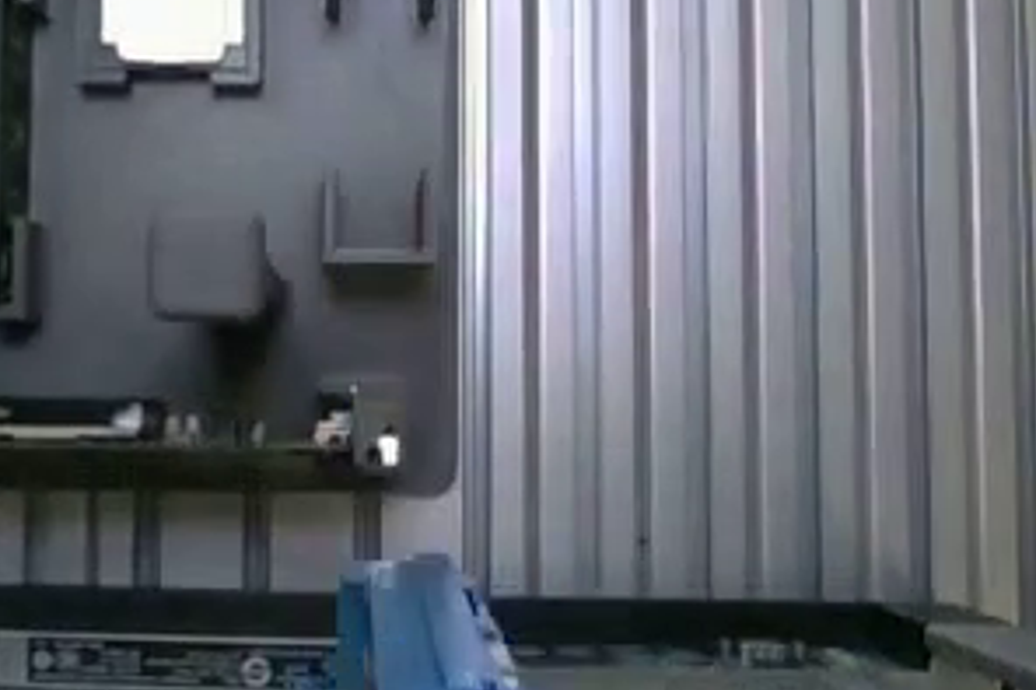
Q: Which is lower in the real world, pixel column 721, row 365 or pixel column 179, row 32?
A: pixel column 721, row 365
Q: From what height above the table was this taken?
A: around 49 cm
